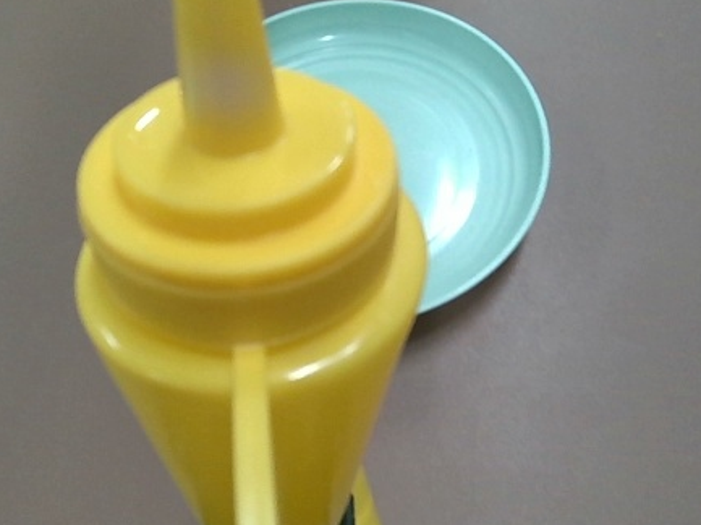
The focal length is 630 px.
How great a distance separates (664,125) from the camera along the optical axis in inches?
13.65

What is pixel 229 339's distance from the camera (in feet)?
0.242

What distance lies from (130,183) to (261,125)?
1.6 cm

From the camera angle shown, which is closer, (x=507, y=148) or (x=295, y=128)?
(x=295, y=128)

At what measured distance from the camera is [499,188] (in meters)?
0.324

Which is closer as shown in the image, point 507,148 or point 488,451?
point 488,451

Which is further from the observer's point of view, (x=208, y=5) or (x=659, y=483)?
(x=659, y=483)

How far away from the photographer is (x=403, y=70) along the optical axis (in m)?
0.363

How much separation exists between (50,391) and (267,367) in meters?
0.267

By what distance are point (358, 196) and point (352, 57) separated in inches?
12.37

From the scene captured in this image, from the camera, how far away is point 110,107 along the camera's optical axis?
0.377 metres

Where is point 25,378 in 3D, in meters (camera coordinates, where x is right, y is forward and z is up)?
(-0.162, 0.302, -0.058)

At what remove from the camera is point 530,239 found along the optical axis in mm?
321

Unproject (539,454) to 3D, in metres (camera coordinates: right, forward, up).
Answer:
(0.083, 0.273, -0.085)

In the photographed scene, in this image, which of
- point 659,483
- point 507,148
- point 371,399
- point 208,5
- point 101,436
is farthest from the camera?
point 507,148

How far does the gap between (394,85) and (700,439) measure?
9.30 inches

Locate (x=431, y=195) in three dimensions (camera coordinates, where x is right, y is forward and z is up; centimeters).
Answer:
(4.2, 32.9, 3.4)

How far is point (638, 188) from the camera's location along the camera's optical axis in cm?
33.0

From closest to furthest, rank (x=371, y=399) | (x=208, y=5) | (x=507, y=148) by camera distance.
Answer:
(x=208, y=5) → (x=371, y=399) → (x=507, y=148)

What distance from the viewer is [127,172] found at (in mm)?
71

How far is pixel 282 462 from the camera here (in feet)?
0.284

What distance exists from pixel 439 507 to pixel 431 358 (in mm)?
67

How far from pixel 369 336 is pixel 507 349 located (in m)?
0.231
